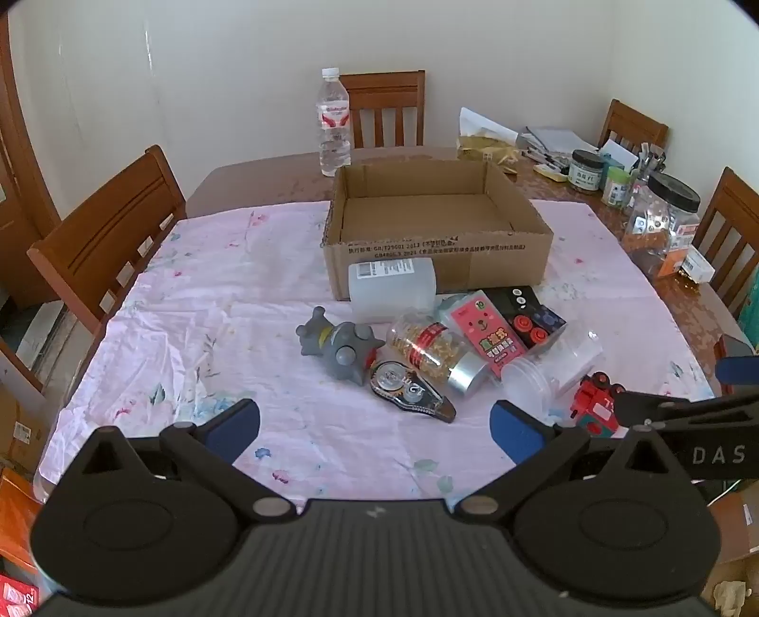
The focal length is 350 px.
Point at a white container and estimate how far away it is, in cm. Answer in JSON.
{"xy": [385, 290], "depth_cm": 33.8}
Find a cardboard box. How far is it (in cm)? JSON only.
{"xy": [462, 215], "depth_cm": 51.0}
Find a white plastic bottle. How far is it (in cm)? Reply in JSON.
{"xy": [333, 110], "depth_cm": 56.8}
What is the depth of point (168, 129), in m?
1.190
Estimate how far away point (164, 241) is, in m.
0.529
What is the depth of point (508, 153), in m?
0.630
